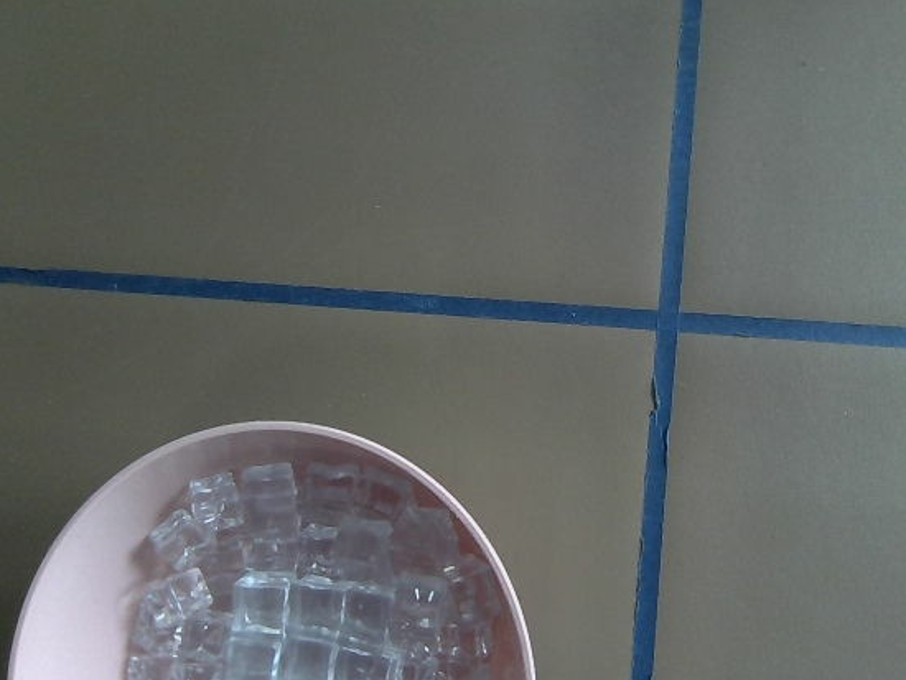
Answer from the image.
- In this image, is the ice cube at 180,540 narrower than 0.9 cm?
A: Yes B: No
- B: No
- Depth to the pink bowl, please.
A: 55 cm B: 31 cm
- B: 31 cm
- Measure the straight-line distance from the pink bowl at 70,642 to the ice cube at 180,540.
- 6 cm
